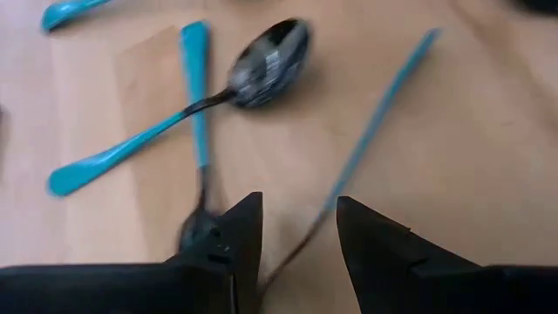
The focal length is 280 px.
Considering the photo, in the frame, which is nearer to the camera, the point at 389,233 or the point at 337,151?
the point at 389,233

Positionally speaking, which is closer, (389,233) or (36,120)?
(389,233)

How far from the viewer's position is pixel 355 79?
0.139 metres

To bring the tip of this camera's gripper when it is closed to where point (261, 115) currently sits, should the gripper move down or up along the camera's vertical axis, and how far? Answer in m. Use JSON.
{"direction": "up", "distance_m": 0.042}

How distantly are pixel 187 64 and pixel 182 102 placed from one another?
23 millimetres

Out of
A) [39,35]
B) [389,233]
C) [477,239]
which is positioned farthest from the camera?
[39,35]

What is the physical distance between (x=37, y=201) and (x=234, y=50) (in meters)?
0.147

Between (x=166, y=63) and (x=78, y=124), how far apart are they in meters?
0.068

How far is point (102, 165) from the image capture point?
158mm

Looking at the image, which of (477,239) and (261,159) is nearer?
(477,239)

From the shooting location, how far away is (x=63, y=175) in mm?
164

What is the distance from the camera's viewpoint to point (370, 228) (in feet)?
0.249

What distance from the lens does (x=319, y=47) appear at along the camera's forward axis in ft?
0.487

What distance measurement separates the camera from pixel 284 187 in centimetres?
13.2

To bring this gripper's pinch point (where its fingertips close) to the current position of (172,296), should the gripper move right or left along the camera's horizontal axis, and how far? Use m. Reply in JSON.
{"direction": "left", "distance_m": 0.024}

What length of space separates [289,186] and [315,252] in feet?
0.103

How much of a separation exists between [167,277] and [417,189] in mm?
110

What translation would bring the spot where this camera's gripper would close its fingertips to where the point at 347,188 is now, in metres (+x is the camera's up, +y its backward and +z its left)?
(0.006, -0.016, -0.019)

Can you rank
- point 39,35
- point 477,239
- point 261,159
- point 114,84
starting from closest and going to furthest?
point 477,239 → point 261,159 → point 114,84 → point 39,35

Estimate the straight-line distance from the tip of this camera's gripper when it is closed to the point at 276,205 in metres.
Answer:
0.025

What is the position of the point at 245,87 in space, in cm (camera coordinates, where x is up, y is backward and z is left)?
(3.3, -13.0, 1.7)

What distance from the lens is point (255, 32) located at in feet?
0.529

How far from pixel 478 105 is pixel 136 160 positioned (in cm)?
17.2

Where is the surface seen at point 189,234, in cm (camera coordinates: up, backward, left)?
(-3.3, -12.7, 4.1)

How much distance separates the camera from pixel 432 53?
0.436 ft

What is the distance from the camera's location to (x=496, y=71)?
0.406 ft

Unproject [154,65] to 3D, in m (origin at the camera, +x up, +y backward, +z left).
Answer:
(0.058, -0.173, 0.078)
